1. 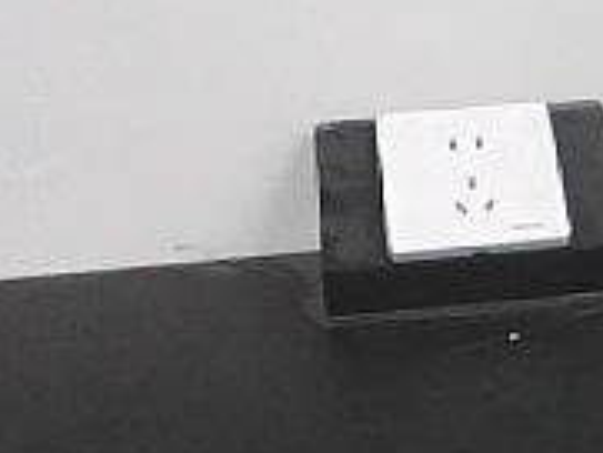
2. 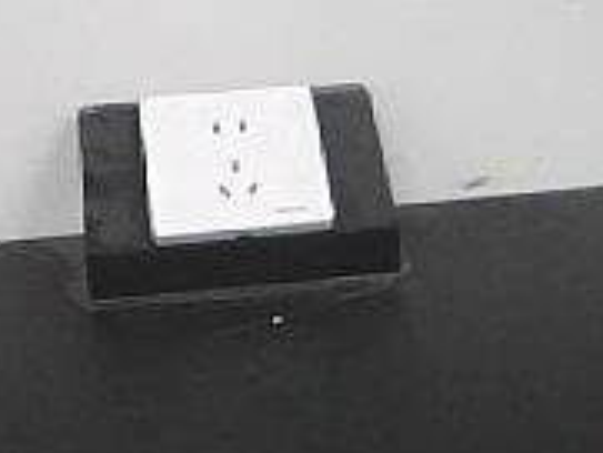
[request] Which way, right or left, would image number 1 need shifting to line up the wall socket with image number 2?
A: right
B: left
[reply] B: left
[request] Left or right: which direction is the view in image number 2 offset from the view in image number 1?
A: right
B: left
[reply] A: right
